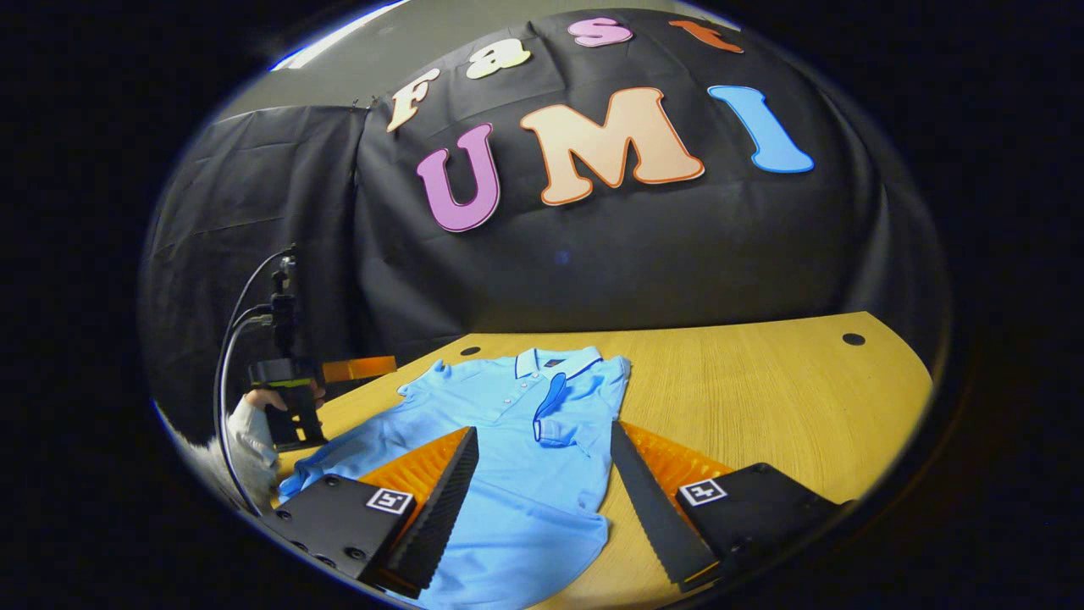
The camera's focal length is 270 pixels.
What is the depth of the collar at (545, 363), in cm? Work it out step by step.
Actual size ≈ 15.2 cm
Edges: (515, 364), (595, 362)
Size in the image = √((595 − 515)² + (364 − 362)²) = 80 px
Depth = focal length × actual size / size in the image = 270 × 15.2 / 80 = 51.3 cm
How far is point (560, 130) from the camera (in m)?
0.496
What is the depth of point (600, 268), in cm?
59.1
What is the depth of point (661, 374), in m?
0.383
